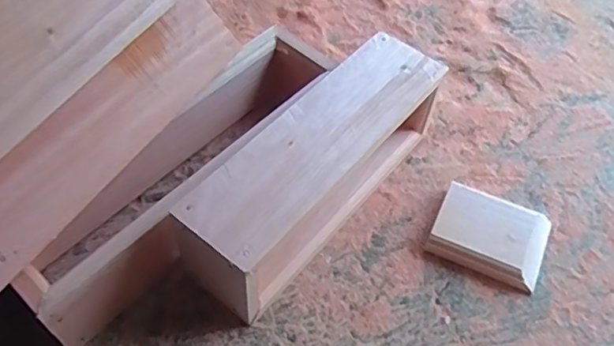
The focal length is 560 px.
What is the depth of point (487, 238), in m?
0.71
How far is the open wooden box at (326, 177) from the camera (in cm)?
71.3
